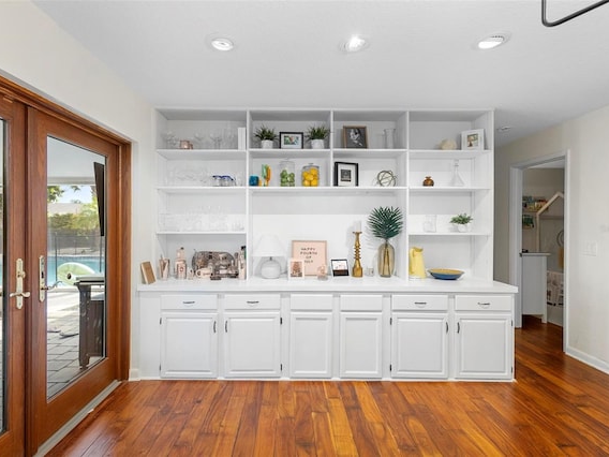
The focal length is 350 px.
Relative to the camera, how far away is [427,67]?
246 centimetres

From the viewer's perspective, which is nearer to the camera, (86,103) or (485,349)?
(86,103)

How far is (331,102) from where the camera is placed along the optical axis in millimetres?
3110

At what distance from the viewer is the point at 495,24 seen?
6.40 feet

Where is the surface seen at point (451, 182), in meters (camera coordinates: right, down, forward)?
(1.47, -0.45, 3.56)

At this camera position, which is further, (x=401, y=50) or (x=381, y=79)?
(x=381, y=79)

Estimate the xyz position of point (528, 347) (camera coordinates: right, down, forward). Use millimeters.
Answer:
(2465, 1308, 3973)

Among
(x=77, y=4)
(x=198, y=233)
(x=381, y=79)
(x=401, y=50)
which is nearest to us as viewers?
(x=77, y=4)

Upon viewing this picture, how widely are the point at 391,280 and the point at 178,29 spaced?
2.59 metres

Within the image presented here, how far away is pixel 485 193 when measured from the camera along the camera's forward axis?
3.44 metres

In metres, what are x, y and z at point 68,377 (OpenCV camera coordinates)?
(-1.61, 1.01, 2.37)

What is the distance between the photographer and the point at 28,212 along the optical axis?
197cm

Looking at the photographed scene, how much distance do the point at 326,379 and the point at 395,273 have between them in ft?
4.08

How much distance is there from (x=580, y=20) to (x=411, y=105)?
1.38 m

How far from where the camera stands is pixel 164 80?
2674mm

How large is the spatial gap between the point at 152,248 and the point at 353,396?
2.17 meters

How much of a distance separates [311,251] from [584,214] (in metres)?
2.74

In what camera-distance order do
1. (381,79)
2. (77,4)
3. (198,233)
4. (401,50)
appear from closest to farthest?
(77,4), (401,50), (381,79), (198,233)

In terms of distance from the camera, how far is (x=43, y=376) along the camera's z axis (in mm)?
2089

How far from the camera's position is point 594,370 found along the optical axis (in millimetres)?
3345

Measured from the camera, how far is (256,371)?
9.93 ft

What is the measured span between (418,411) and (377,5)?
262 cm

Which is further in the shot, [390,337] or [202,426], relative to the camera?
[390,337]
